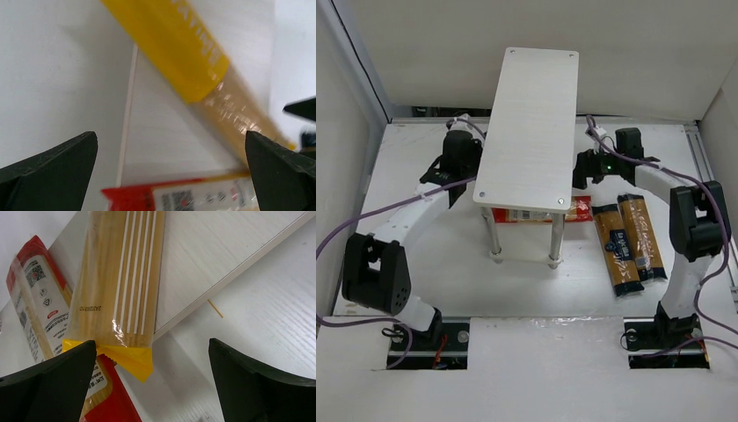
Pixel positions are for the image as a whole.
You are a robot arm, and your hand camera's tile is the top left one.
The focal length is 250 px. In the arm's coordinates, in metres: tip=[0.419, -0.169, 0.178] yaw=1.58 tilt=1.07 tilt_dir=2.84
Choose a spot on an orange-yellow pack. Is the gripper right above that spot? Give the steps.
Orange-yellow pack: pixel (165, 35)
Going straight down, the gripper lands at: (105, 135)
Offset right in the picture: about 0.037 m
Offset up in the picture: about 0.099 m
Picture right, in the arm's axes = (cos(yaw), sin(yaw)) = (cos(1.58), sin(1.58)) = (-0.009, 1.000)
Picture up, in the arm's axes = (-sin(yaw), cos(yaw)) = (-1.000, -0.009)
Move = offset right * picture right + offset up * picture up = 0.037 * (-0.009, 1.000) + 0.099 * (-1.000, -0.009) = (-0.099, 0.036) m
New position = tip + move = (0.419, -0.169) + (-0.099, 0.036) = (0.320, -0.133) m
Distance to move = sqrt((-0.099)^2 + 0.036^2) = 0.105 m
Lined up (within 0.02 m)? 0.105 >= 0.02, so no
